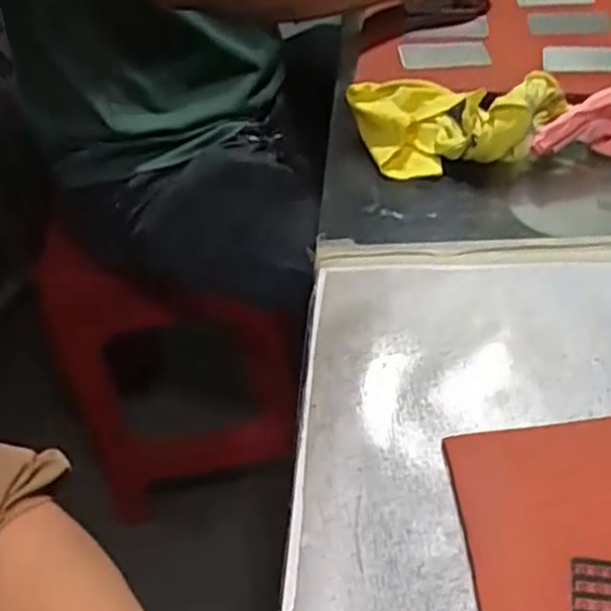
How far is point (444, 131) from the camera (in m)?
0.535
